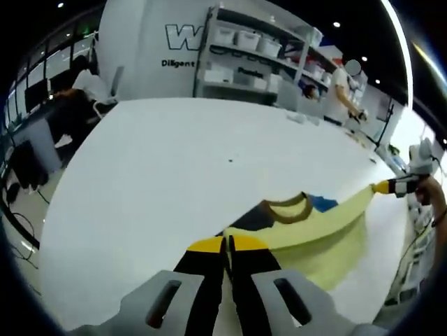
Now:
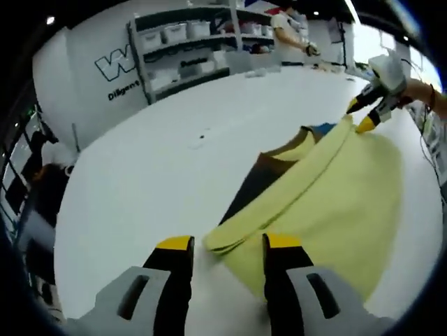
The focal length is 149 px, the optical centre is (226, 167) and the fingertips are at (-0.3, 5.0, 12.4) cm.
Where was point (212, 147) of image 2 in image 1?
[233, 172]
